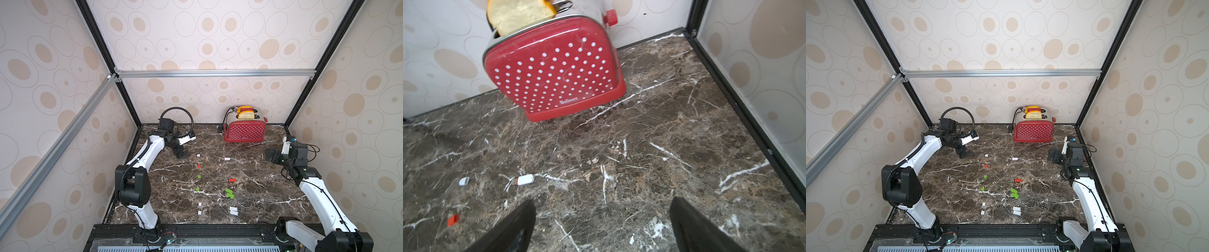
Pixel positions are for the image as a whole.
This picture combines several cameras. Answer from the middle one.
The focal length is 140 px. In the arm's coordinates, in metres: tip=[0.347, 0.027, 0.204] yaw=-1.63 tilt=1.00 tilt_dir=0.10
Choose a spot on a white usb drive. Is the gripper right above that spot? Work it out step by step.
White usb drive: pixel (525, 179)
Going straight down, the gripper lands at: (629, 209)
Gap right in the image ≈ -0.234 m
Gap up in the image ≈ 0.053 m
Image right, in the arm's axes = (cos(yaw), sin(yaw)) = (cos(-1.63), sin(-1.63)) = (-0.059, -0.998)
Image up, in the arm's axes = (-sin(yaw), cos(yaw)) = (0.998, -0.059)
Move = gap right × image right + gap up × image up = -0.234 × (-0.059, -0.998) + 0.053 × (0.998, -0.059) = (0.067, 0.230) m
Target = tip + move = (0.347, 0.027) + (0.067, 0.230) = (0.414, 0.257) m
Distance to move = √(0.067² + 0.230²) = 0.240 m
Lined up (within 0.02 m)? 0.240 ≥ 0.02, so no
